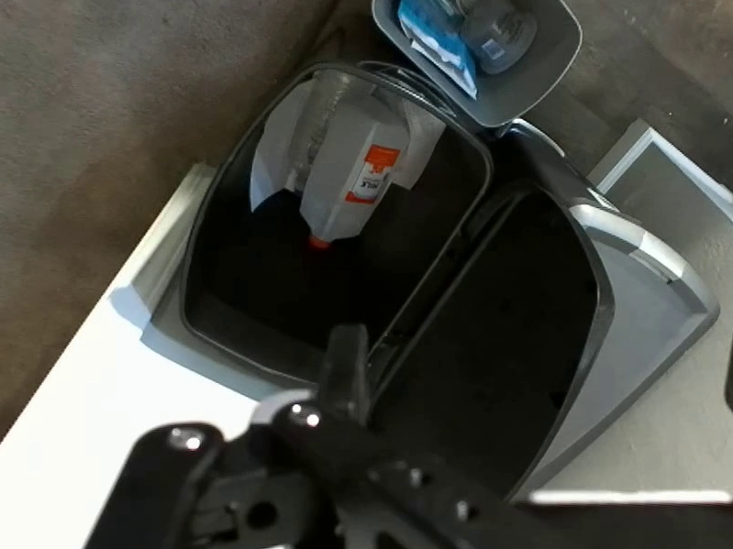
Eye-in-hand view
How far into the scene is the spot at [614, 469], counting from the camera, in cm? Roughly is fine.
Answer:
About 86 centimetres
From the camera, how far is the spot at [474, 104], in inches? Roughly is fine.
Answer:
About 41 inches
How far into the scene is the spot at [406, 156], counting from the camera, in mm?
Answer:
About 1062 millimetres
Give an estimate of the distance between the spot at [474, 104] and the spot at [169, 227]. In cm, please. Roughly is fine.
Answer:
About 50 centimetres
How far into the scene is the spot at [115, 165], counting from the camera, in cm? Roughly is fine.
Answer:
About 131 centimetres
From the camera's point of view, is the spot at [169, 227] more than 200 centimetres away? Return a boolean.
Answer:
False
